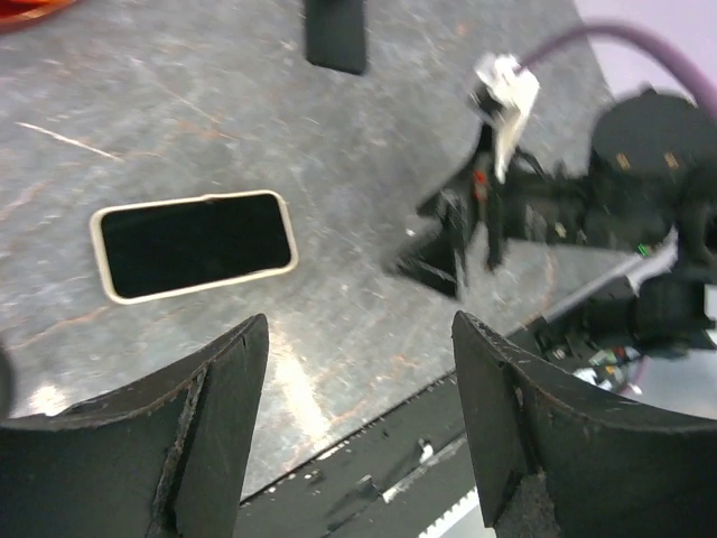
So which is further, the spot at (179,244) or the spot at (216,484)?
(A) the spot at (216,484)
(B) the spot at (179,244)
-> B
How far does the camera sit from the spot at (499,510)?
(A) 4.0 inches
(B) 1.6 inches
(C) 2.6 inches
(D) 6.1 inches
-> A
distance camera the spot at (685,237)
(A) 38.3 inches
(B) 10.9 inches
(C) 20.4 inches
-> B
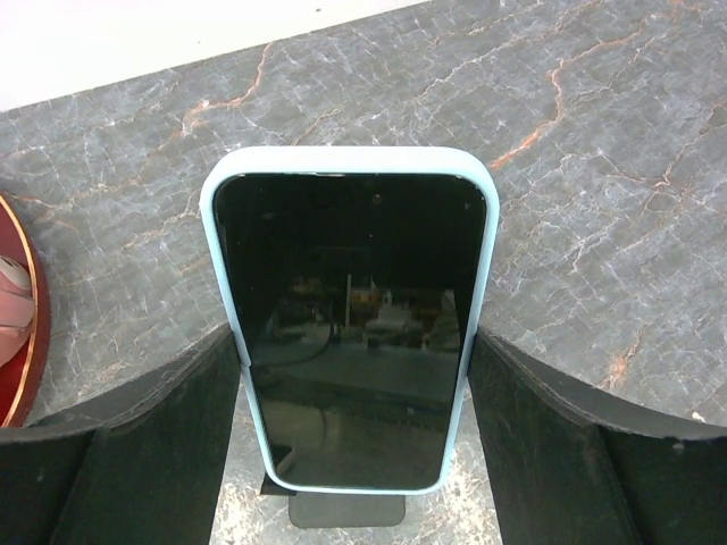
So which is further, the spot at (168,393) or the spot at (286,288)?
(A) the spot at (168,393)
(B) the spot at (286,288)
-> B
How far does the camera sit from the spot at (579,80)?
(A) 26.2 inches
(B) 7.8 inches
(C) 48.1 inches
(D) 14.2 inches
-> D
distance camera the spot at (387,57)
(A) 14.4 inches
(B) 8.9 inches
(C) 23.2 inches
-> A
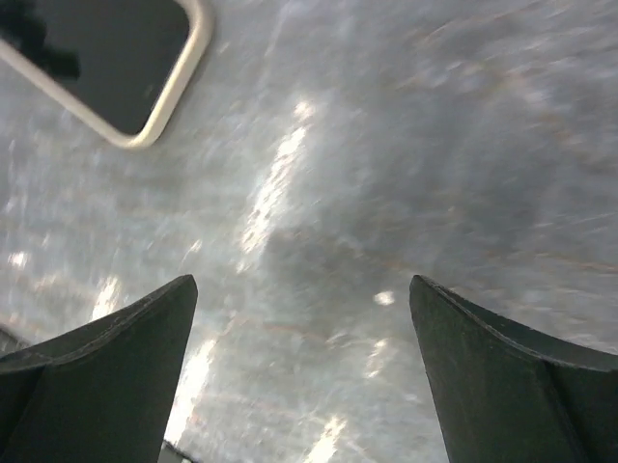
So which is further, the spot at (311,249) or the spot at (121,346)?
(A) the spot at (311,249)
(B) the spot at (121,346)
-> A
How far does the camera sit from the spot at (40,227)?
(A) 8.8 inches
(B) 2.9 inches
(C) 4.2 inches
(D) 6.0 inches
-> A
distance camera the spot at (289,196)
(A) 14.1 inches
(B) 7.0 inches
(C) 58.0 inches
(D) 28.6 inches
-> B
